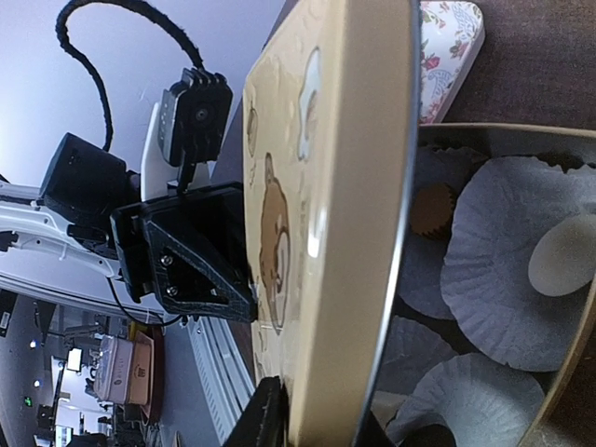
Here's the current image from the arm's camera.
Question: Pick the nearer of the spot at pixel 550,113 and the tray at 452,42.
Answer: the spot at pixel 550,113

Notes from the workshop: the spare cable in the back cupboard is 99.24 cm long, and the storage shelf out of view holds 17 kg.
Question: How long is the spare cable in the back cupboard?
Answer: The spare cable is 99.24 cm long.

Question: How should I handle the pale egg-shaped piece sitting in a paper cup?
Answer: Lift it gently by its sides so you don't crush it or tear the paper cup.

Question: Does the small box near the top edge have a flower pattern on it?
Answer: Yes, it is decorated with flowers.

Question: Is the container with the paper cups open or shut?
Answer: Open

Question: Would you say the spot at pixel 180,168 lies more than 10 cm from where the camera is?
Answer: yes

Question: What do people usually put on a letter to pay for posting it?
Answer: A postage stamp

